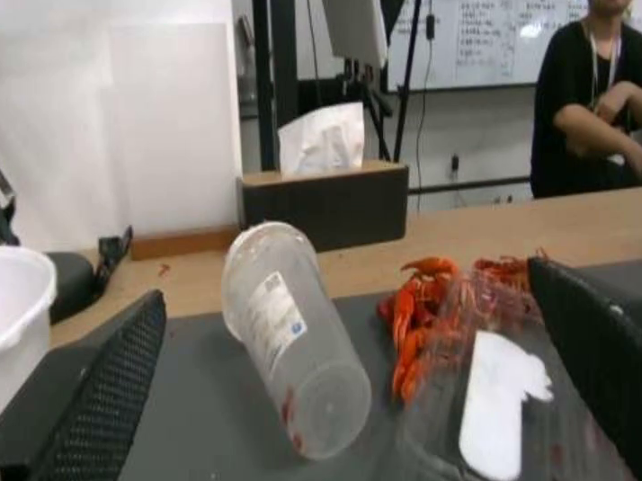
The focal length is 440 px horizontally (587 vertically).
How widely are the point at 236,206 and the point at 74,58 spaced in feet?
0.862

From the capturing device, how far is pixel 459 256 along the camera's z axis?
0.558 metres

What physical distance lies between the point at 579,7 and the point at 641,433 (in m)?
3.137

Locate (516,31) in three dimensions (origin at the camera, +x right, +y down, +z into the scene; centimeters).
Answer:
(114.3, -92.0, 260.4)

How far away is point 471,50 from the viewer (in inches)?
101.38

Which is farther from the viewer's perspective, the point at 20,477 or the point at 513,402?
the point at 513,402

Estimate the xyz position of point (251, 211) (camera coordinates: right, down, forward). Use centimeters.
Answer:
(-8.9, -2.7, 55.7)

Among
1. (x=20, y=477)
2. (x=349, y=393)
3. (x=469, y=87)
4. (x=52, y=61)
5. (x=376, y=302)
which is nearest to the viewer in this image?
(x=20, y=477)

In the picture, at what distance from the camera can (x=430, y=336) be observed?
33.1 centimetres

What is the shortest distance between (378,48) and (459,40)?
1607 mm

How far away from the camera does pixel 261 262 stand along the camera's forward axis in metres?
0.336

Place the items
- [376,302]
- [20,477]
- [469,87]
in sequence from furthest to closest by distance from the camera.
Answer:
[469,87] → [376,302] → [20,477]

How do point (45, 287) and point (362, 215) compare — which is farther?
point (362, 215)

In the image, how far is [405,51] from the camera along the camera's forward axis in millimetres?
2496

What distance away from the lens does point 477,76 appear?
2.623 metres

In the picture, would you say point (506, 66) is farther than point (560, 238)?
Yes

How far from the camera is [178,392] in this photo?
0.343 m

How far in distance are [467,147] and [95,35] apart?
2672 millimetres

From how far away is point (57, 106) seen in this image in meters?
0.588

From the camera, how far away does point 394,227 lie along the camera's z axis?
2.025ft

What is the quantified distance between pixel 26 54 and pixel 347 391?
0.568 m

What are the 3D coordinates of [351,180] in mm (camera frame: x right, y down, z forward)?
(39, -59, 582)
